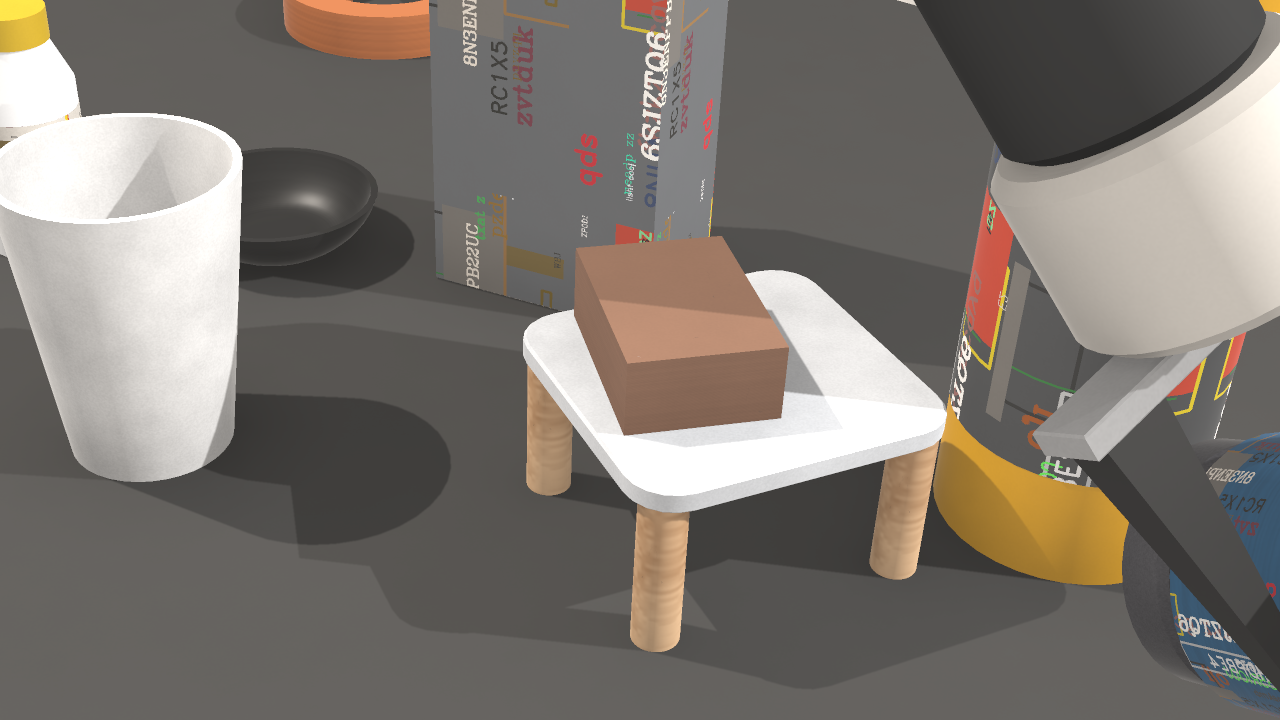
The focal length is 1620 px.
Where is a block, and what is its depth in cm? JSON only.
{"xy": [678, 335], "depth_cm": 48.6}
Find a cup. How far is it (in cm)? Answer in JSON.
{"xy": [130, 283], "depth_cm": 50.5}
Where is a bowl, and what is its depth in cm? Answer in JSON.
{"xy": [300, 204], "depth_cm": 72.0}
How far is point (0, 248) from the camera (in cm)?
68.1
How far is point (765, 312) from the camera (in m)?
0.50
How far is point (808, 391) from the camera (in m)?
0.51
